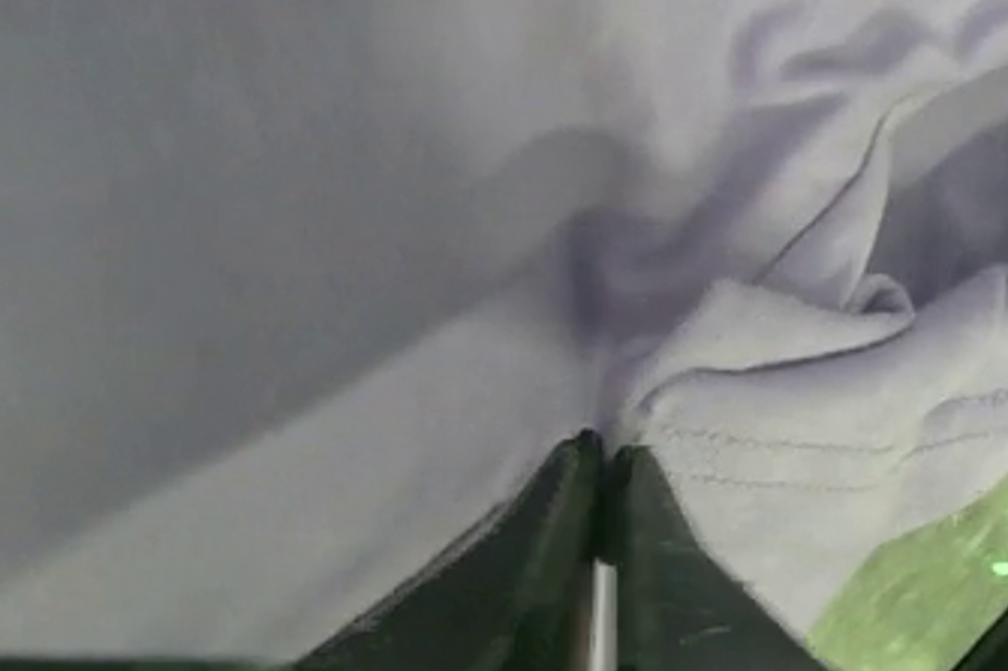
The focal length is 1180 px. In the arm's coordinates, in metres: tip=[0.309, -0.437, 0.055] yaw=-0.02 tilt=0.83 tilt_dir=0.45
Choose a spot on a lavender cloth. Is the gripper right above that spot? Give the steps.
Lavender cloth: pixel (308, 58)
Going straight down, the gripper lands at: (446, 361)
Gap right in the picture ≈ -0.016 m
Gap up in the picture ≈ 0.049 m
Picture right, in the arm's axes = (cos(yaw), sin(yaw)) = (cos(-0.02), sin(-0.02)) = (1.000, -0.020)
Picture up, in the arm's axes = (-sin(yaw), cos(yaw)) = (0.020, 1.000)
Move = gap right × picture right + gap up × picture up = -0.016 × (1.000, -0.020) + 0.049 × (0.020, 1.000) = (-0.015, 0.049) m
Goal = tip + move = (0.309, -0.437) + (-0.015, 0.049) = (0.294, -0.388) m
Distance to move = √((-0.015)² + 0.049²) = 0.051 m
Lined up (within 0.02 m)? 0.051 ≥ 0.02, so no
